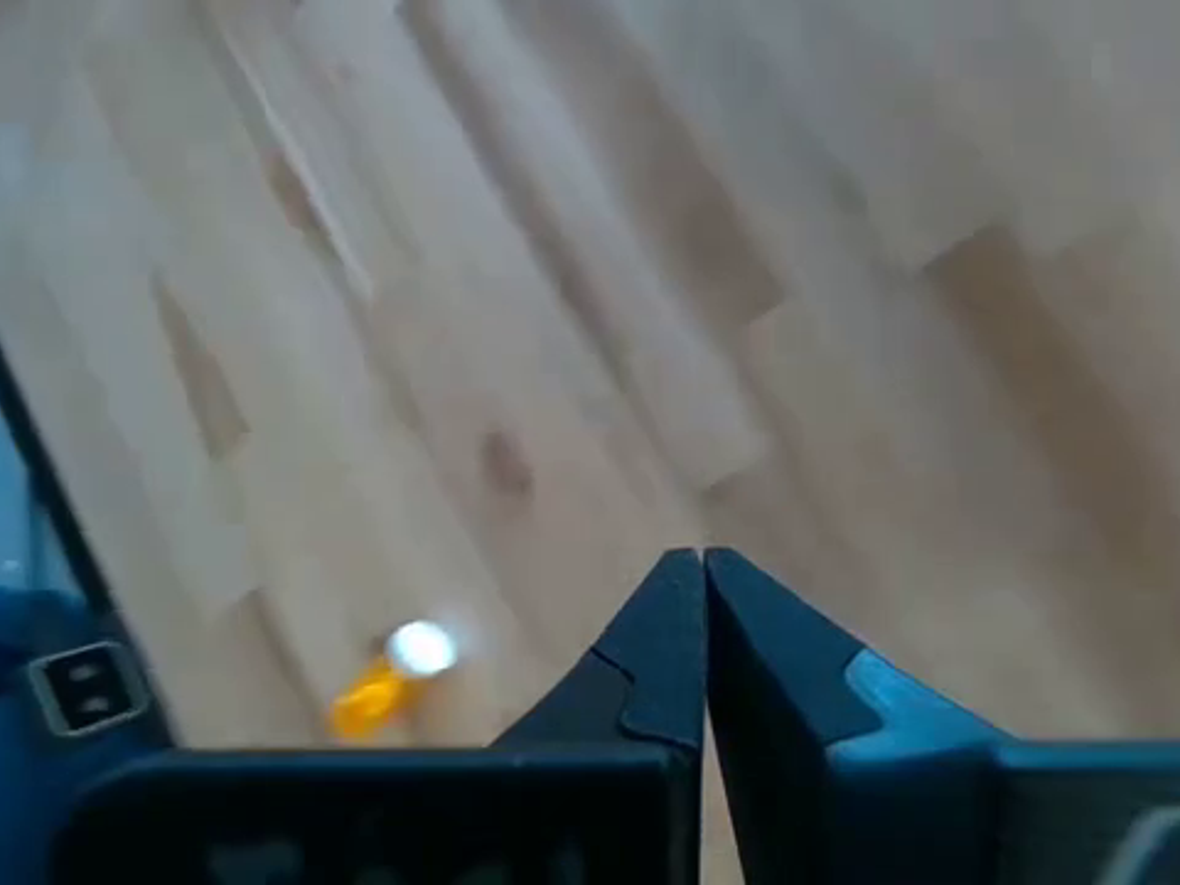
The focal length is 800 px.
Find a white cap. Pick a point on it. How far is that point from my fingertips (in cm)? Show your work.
Where the fingertips would meet: pixel (713, 579), depth ≈ 10.9 cm
White cap: pixel (419, 647), depth ≈ 36.9 cm
Ahead = object depth - fingertip depth = 36.9 - 10.9 = 26.0 cm
Right of the fingertips ≈ -11.1 cm
Down from the fingertips ≈ 7.6 cm
Distance = sqrt(ahead^2 + right^2 + down^2) = sqrt(26.0^2 + (-11.1)^2 + 7.6^2) = 29.3 cm
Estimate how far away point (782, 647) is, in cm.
7.5
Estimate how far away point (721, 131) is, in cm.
33.5
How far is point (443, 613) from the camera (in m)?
0.38
